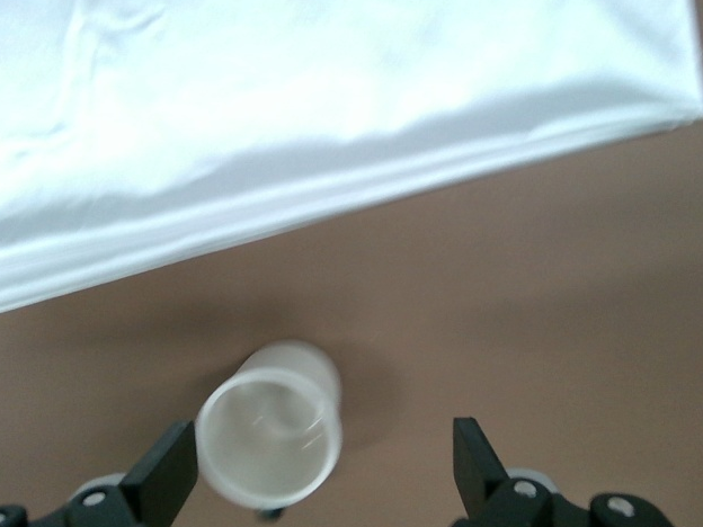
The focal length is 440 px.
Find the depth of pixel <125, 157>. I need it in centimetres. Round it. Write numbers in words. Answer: thirty-four centimetres
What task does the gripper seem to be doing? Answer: Reaching to pick up a cup
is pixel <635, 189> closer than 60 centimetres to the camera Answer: yes
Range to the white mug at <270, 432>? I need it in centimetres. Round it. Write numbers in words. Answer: thirty-five centimetres
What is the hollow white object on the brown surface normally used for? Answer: It is normally used for holding drinks.
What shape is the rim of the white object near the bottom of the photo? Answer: Round, like a circle
